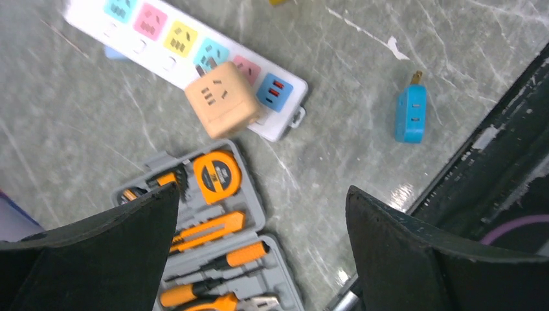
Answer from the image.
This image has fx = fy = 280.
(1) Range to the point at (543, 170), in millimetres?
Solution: Around 289 millimetres
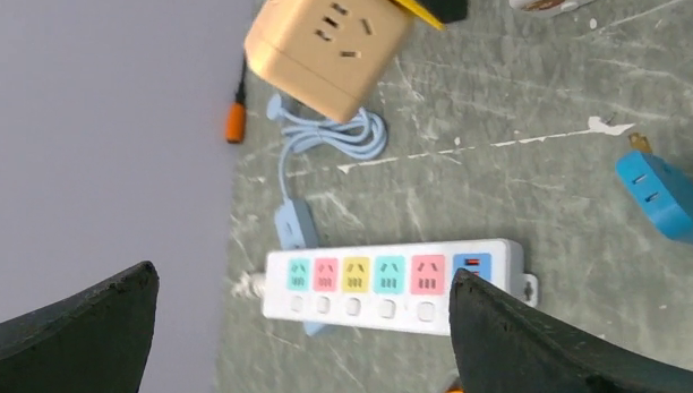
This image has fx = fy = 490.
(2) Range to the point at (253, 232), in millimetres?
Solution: Around 738 millimetres
